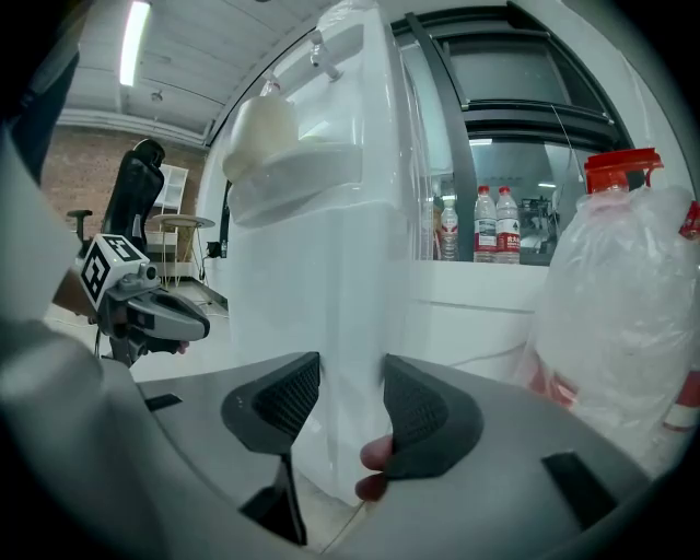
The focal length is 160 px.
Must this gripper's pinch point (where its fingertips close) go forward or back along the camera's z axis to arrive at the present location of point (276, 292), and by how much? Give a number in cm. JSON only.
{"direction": "forward", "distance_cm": 3.5}

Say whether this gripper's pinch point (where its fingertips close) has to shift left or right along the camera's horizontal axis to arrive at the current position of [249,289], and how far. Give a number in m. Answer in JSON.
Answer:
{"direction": "left", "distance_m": 0.109}

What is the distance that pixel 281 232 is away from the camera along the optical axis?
0.14 m

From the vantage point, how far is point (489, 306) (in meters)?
0.28

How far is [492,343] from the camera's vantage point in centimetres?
27.1

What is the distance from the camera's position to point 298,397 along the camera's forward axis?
8.1 cm

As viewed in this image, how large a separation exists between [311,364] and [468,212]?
0.66 metres

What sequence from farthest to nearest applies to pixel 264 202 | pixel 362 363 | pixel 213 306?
pixel 213 306 → pixel 264 202 → pixel 362 363

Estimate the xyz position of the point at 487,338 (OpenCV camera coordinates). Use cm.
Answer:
(28.6, 13.4, 27.9)

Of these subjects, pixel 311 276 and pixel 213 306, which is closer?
pixel 311 276

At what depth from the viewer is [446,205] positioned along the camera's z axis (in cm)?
52.7

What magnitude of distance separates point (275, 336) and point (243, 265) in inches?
3.83

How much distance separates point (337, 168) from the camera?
0.413 ft

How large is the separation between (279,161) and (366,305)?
0.14 meters

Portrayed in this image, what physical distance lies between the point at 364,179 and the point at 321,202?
0.04m

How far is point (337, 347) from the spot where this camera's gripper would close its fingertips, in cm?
0.5

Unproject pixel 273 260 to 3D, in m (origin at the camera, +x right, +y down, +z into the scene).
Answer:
(-0.070, -0.013, 0.141)

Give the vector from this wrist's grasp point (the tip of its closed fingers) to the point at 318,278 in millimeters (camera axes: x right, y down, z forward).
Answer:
(-16, -51, 10)

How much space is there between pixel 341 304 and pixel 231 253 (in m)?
0.20

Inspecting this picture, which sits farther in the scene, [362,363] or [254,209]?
[254,209]

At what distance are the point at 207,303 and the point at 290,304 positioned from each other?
1615mm

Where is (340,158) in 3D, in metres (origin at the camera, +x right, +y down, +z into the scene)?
(-0.009, -0.094, 0.117)

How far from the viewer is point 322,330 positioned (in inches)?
4.56

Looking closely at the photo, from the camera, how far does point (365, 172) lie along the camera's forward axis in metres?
0.12

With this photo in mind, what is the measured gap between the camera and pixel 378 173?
11.5 cm

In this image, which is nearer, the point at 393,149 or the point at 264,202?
the point at 393,149

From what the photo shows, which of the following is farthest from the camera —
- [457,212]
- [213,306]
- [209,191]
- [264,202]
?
[209,191]
